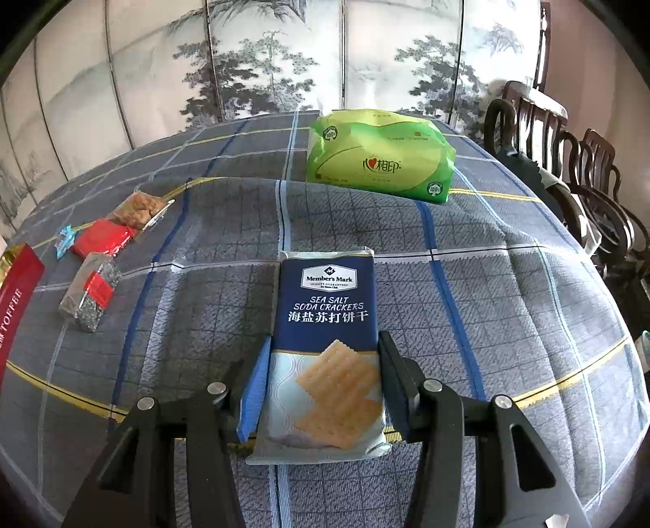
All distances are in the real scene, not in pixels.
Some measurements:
If I drew a straight line from point <115, 355> to point <302, 379>, how long would it be? Answer in a sentence.
Answer: The distance is about 12.9 cm.
Give me the range from the camera to point <425, 89>. Answer in a sentence.
Answer: That's 77.8 cm.
Find the real distance, not the image one, between point <339, 67> and point <147, 252>. Answer in a sentence.
Answer: I'd say 98.2 cm.
what is distance between point <461, 286> and point <483, 291>
Tell me briefly.
Answer: About 1.7 cm, straight-line.
I want to know how far point <115, 355> is from the camera. Tell me briefly.
Answer: Estimated at 11.5 cm.
I'd like the distance from the camera to point <302, 379>. Answer in a sentence.
Answer: The depth is 10.1 cm.
Depth reading at point <483, 291>? Answer in a sentence.
Answer: I'd estimate 14.4 cm.
